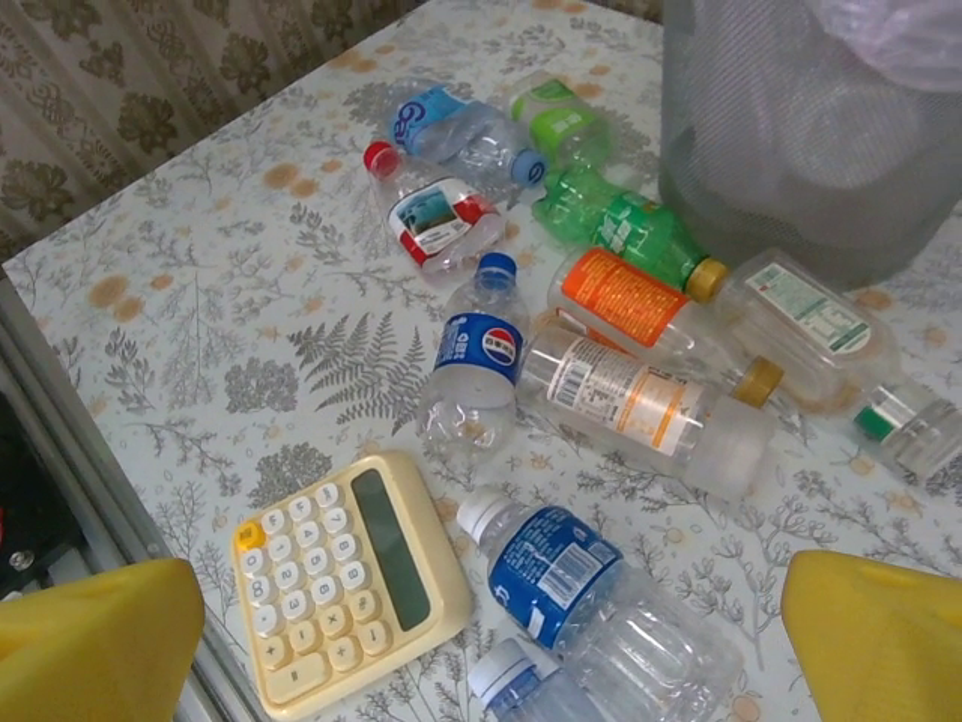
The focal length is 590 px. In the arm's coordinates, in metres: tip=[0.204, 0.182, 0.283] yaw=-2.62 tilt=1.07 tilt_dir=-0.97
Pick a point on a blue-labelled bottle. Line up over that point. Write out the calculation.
Blue-labelled bottle: at (549, 572)
Spot straight below the gripper: (565, 719)
Gap right in the picture: about 0.000 m
Gap up in the picture: about 0.059 m
Picture right, in the arm's axes = (cos(yaw), sin(yaw)) = (cos(-2.62), sin(-2.62)) = (-0.867, -0.498)
Picture up, in the arm's axes = (-sin(yaw), cos(yaw)) = (0.498, -0.867)
Move = gap right * picture right + gap up * picture up = 0.000 * (-0.867, -0.498) + 0.059 * (0.498, -0.867) = (0.029, -0.051) m
New position = tip + move = (0.204, 0.182) + (0.029, -0.051) = (0.233, 0.131) m
Length of the move = sqrt(0.029^2 + (-0.051)^2) = 0.059 m
Lined up to begin with (within 0.02 m)? 0.059 >= 0.02, so no
